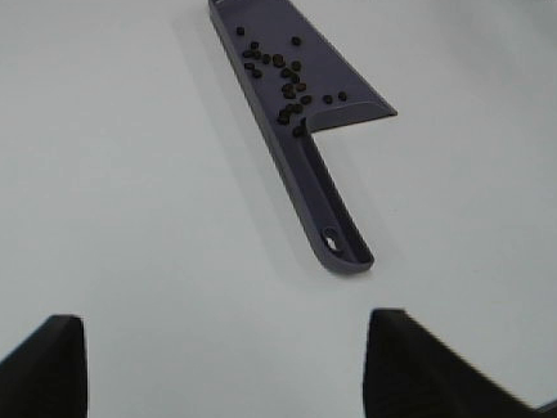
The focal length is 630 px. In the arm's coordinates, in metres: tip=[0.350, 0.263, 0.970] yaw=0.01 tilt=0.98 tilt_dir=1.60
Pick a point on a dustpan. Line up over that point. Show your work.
Dustpan: at (308, 103)
Where the gripper would land: below the picture
Offset right in the picture ~ 0.070 m
Offset up in the picture ~ 0.315 m
Picture right, in the arm's axes = (cos(yaw), sin(yaw)) = (cos(0.01), sin(0.01)) = (1.000, 0.010)
Picture up, in the arm's axes = (-sin(yaw), cos(yaw)) = (-0.010, 1.000)
Move = offset right * picture right + offset up * picture up = 0.070 * (1.000, 0.010) + 0.315 * (-0.010, 1.000) = (0.067, 0.316) m
New position = tip + move = (0.350, 0.263) + (0.067, 0.316) = (0.417, 0.579) m
Length of the move = sqrt(0.067**2 + 0.316**2) = 0.323 m
Lined up before the move (within 0.02 m)? 0.323 >= 0.02, so no
